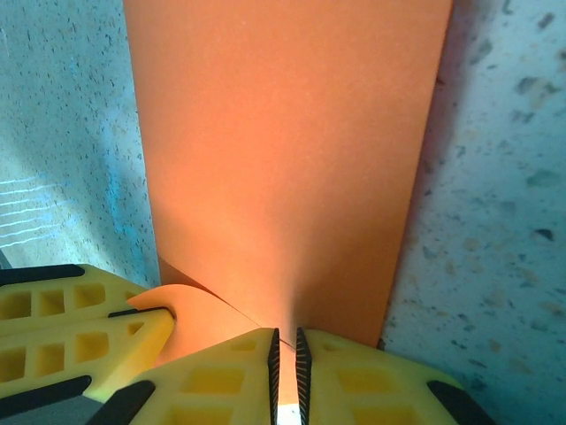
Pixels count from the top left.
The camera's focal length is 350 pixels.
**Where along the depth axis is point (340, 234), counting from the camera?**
75 millimetres

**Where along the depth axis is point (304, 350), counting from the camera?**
78 millimetres

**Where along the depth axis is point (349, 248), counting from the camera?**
74 millimetres

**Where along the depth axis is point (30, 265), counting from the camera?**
388 millimetres

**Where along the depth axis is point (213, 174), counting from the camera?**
101 millimetres

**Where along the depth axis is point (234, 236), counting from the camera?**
101 millimetres

